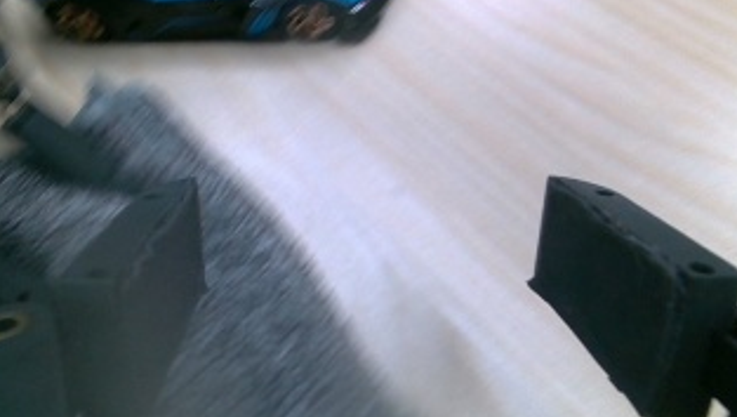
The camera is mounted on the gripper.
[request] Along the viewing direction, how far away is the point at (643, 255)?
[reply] 7.6 cm
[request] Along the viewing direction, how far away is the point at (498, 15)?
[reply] 20.9 cm
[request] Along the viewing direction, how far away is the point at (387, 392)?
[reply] 14.4 cm
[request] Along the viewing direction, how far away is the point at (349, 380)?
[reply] 11.9 cm
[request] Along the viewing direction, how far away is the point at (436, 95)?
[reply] 19.0 cm
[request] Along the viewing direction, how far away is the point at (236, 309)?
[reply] 12.4 cm
